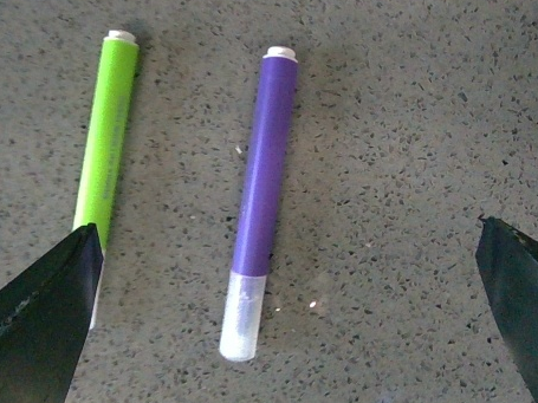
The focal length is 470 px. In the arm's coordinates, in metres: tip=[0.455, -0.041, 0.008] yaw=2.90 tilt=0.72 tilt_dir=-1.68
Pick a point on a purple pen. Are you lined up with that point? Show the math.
Purple pen: pixel (251, 266)
Where the gripper would land if lowered straight down: (281, 235)
Error right in the image: about -0.012 m
Error up in the image: about -0.012 m
Image right, in the arm's axes = (cos(yaw), sin(yaw)) = (cos(2.90), sin(2.90)) = (-0.971, 0.239)
Image up, in the arm's axes = (-sin(yaw), cos(yaw)) = (-0.239, -0.971)
Move = error right * image right + error up * image up = -0.012 * (-0.971, 0.239) + (-0.012) * (-0.239, -0.971) = (0.015, 0.009) m
Target = tip + move = (0.455, -0.041) + (0.015, 0.009) = (0.470, -0.032) m
Distance to move = sqrt(0.015^2 + 0.009^2) = 0.017 m
Lined up (within 0.02 m)? 0.017 < 0.02, so yes
